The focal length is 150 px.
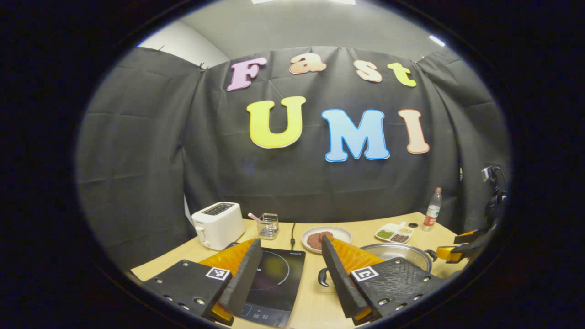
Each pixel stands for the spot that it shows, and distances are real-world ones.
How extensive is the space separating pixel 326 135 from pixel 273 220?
56.1cm

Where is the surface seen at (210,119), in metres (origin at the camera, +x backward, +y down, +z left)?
(-0.840, -0.379, 0.559)

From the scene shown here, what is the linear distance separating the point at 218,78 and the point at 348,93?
98.5 centimetres

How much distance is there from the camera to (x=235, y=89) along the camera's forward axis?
0.83 metres

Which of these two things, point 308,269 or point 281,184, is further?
point 281,184

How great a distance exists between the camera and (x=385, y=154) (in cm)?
71.5

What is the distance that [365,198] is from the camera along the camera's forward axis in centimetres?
73.2

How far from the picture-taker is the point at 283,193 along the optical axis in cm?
79.0

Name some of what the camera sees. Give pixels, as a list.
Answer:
- cooktop (274, 278)
- pot (404, 253)

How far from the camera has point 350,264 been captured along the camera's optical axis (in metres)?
0.08

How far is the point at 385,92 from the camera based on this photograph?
69.8 centimetres

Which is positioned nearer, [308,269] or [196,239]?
[308,269]

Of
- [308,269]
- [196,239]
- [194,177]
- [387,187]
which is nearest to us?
[308,269]

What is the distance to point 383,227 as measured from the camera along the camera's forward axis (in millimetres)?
532

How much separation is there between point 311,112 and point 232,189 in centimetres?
68.8

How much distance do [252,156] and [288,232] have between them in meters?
0.50

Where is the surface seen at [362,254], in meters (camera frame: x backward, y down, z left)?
(-0.097, 0.088, -0.062)

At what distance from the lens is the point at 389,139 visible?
703mm
